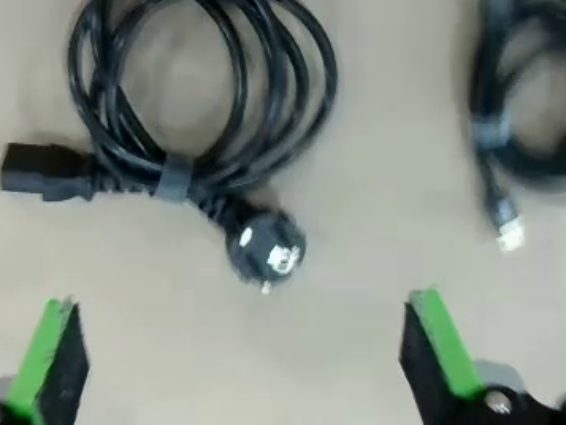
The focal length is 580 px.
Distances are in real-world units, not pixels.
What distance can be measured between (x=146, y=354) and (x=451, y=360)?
0.22m

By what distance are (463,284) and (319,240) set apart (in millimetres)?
98

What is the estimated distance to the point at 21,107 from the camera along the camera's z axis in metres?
0.24

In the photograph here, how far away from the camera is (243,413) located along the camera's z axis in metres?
0.32

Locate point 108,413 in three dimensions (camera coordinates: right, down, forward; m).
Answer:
(-0.097, 0.116, 0.304)

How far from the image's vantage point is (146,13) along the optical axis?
219mm

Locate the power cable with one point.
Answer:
[200, 108]

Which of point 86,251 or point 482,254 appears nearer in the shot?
point 86,251

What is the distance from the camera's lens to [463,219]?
31.2 cm

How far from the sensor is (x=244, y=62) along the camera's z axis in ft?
0.82

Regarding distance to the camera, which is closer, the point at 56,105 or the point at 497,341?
the point at 56,105

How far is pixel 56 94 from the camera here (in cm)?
24.0

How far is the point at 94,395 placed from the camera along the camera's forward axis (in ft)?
0.98

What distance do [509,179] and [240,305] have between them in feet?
0.54

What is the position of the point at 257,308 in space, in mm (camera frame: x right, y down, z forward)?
(-13, 51, 300)

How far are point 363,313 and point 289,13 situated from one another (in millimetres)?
166

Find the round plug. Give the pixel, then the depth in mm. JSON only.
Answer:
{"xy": [265, 246], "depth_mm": 253}

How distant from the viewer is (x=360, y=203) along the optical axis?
0.29 meters

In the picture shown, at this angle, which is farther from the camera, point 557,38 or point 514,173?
point 514,173
